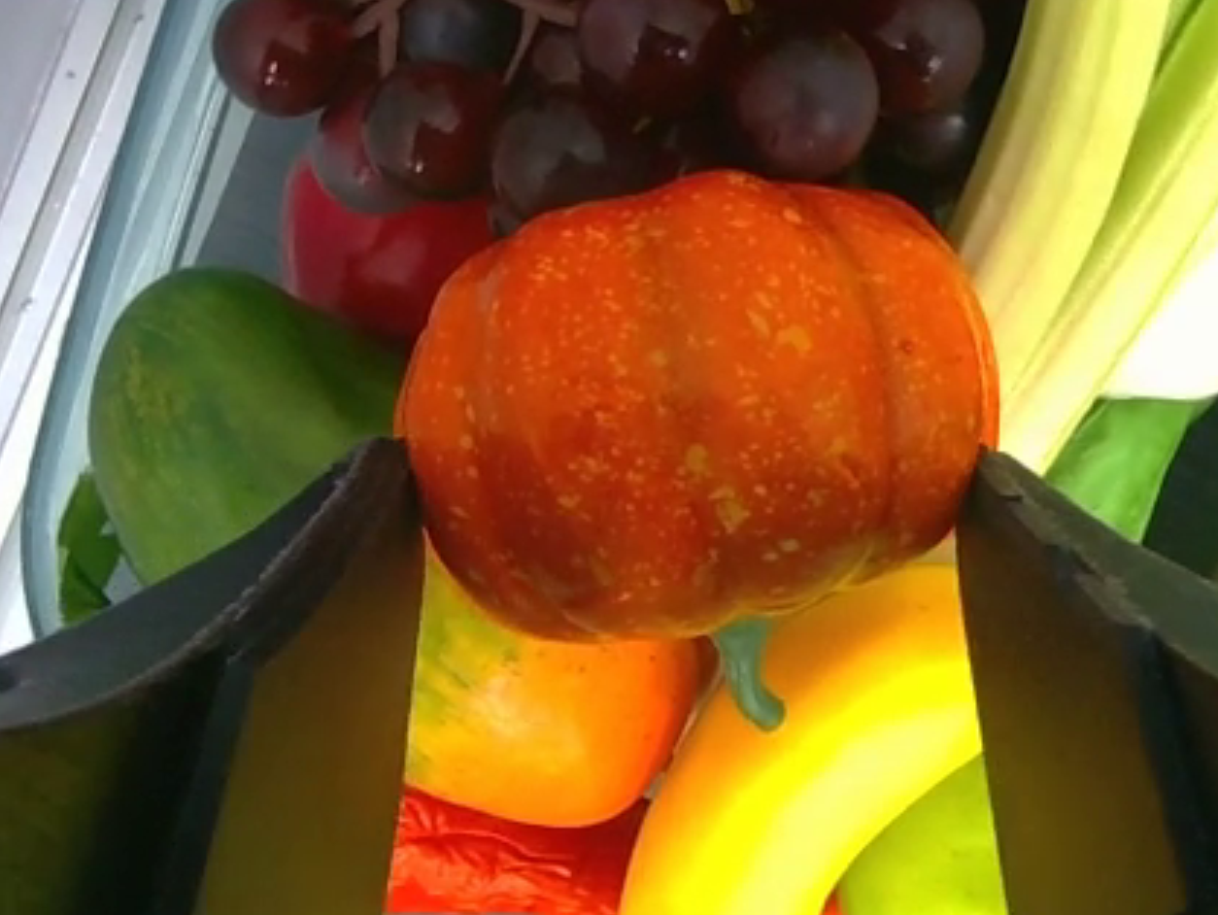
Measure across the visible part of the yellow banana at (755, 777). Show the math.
Real span: about 3.4 cm
Edges: (688, 731), (861, 850)
Span in pixels = sqrt((861 - 688)^2 + (850 - 731)^2) = 210 px
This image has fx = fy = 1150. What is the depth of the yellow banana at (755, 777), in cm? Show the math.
Distance = focal length * real span / span in pixels = 1150 * 3.4 / 210 = 18.6 cm
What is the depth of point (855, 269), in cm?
12.9
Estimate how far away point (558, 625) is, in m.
0.128
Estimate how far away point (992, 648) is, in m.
0.119
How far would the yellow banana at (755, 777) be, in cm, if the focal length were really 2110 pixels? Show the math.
Distance = focal length * real span / span in pixels = 2110 * 3.4 / 210 = 34.2 cm
